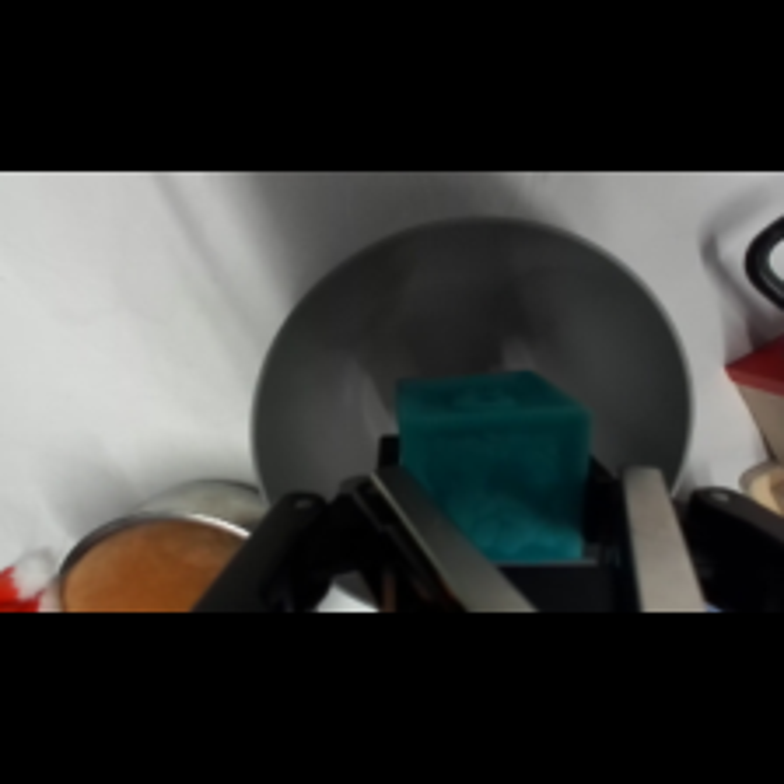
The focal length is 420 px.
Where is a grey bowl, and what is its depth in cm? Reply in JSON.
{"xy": [334, 351], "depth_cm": 19.2}
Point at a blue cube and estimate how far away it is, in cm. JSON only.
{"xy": [491, 446], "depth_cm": 11.8}
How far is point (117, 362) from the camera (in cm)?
21.8
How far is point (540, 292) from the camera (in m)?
0.18
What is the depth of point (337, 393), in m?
0.20
